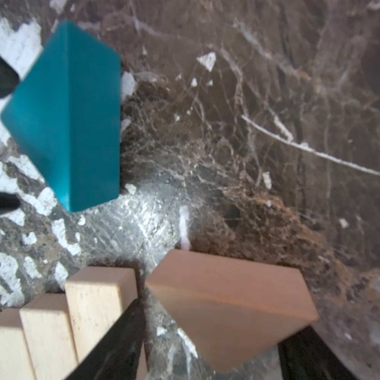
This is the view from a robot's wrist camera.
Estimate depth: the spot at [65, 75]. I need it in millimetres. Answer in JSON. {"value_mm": 70}
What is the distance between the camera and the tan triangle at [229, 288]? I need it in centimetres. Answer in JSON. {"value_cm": 7.3}
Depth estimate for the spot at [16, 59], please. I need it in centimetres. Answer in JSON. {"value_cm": 10.9}
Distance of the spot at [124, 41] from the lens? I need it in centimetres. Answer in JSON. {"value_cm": 9.3}
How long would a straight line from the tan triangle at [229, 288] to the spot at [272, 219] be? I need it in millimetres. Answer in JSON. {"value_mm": 33}
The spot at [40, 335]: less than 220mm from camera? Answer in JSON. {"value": true}
